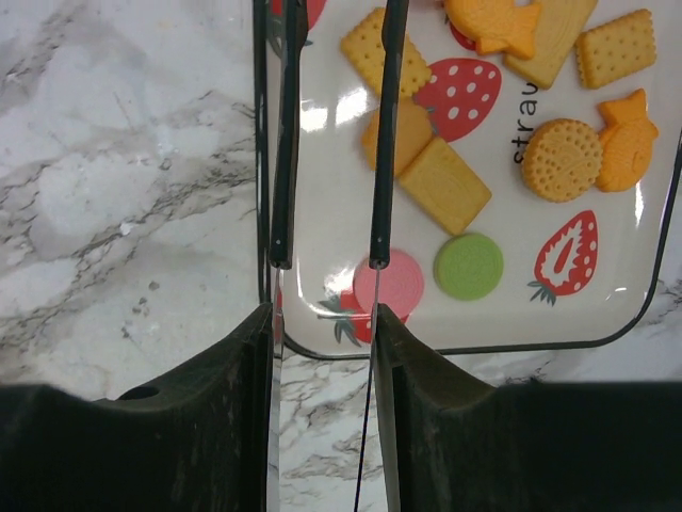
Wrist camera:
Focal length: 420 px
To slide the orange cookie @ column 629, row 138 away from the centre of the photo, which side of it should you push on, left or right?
left
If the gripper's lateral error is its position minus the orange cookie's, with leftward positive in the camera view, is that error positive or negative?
positive
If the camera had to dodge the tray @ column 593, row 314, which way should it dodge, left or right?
left
